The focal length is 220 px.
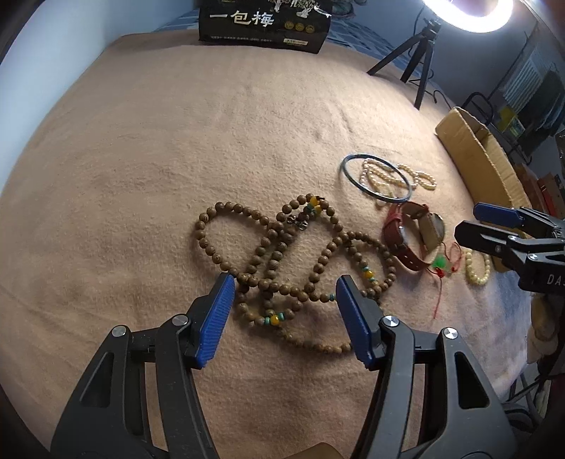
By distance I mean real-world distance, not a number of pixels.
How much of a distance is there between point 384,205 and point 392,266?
0.180ft

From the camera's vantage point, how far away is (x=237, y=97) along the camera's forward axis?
7.99 inches

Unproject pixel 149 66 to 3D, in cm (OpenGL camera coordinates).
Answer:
(-20.1, 23.5, -21.5)

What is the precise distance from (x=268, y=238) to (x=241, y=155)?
7.6 cm

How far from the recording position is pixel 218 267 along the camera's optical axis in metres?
0.13

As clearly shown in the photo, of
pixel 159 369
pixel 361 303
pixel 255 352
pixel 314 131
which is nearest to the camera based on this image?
pixel 159 369

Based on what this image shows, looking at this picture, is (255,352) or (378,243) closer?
(255,352)

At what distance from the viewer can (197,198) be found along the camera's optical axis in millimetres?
143

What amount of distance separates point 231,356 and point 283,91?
263mm

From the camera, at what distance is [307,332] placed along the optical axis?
0.12 metres

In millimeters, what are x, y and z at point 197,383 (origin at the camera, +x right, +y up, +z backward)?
(-50, -94, -94)

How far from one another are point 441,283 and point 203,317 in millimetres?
192

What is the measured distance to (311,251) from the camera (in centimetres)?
14.4

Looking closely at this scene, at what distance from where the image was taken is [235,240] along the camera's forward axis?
0.447ft

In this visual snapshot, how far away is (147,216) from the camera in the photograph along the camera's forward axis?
0.424 feet

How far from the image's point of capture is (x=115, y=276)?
108 mm

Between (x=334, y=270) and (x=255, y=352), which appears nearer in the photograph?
(x=255, y=352)

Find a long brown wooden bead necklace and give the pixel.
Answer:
[283, 261]
